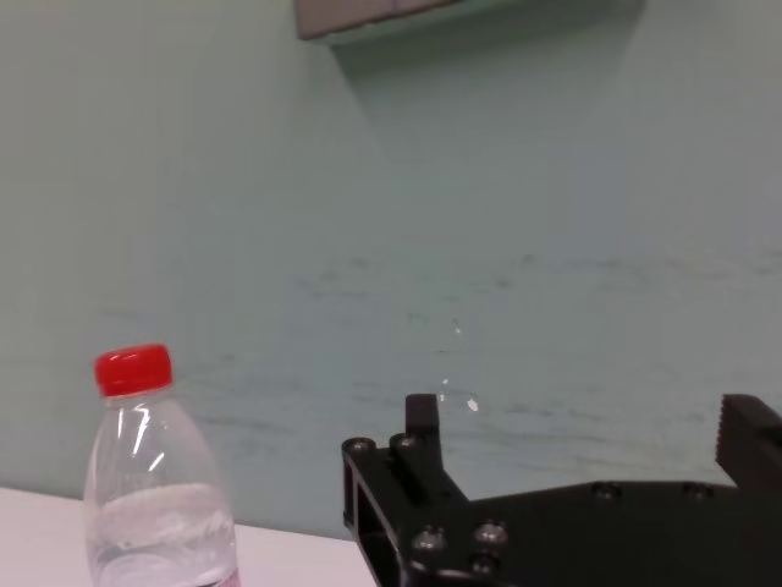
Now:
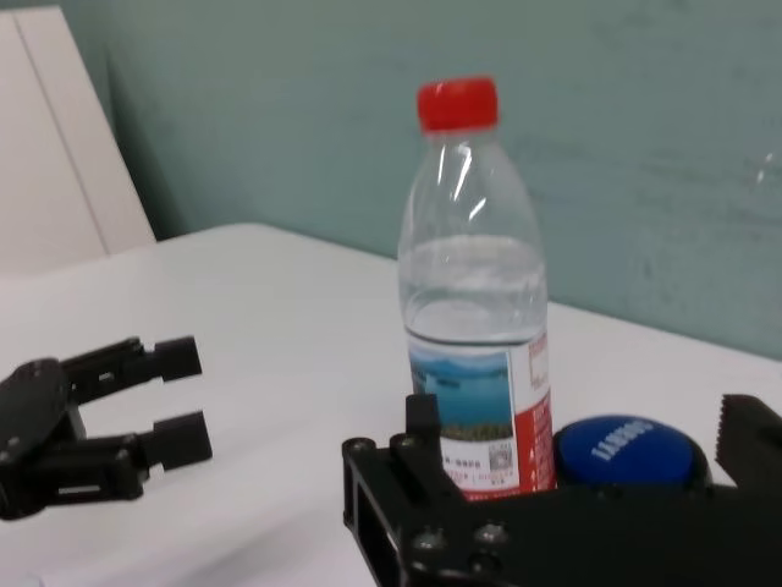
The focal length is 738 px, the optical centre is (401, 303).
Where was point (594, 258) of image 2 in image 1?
[326, 482]
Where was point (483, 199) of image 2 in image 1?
[161, 454]
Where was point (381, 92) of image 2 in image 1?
[114, 341]
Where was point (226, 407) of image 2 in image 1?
out of view
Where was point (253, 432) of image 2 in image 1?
out of view
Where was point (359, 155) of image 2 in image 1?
[95, 403]
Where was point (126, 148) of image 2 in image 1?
out of view
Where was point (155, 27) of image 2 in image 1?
out of view
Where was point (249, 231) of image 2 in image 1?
out of view
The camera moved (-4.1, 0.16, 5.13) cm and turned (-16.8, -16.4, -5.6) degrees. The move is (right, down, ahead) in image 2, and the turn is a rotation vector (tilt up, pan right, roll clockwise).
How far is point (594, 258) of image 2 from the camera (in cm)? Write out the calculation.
Same point in image 1: (326, 482)
Lens distortion: small
With the camera's turn undone = (326, 482) rotated by (16.8, 16.4, 5.6) degrees = (533, 264)
Disparity in x = 533 - 594 = -61 px
Pixels from centre = 533 - 401 = 132 px
Depth = (focal length * move right - pixels from centre * move ahead) / disparity = (738 * (-4.1) - 132 * 5.13) / (-61) = (-3025.8 - 677.16) / (-61) = -3702.96 / (-61) = 60.7 cm
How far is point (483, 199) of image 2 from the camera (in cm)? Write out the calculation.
Same point in image 1: (161, 454)
Lens distortion: small
With the camera's turn undone = (161, 454) rotated by (16.8, 16.4, 5.6) degrees = (381, 220)
Disparity in x = 381 - 483 = -102 px
Pixels from centre = 381 - 401 = -20 px
Depth = (focal length * move right - pixels from centre * move ahead) / disparity = (738 * (-4.1) - (-20) * 5.13) / (-102) = (-3025.8 - (-102.6)) / (-102) = -2923.2 / (-102) = 28.7 cm
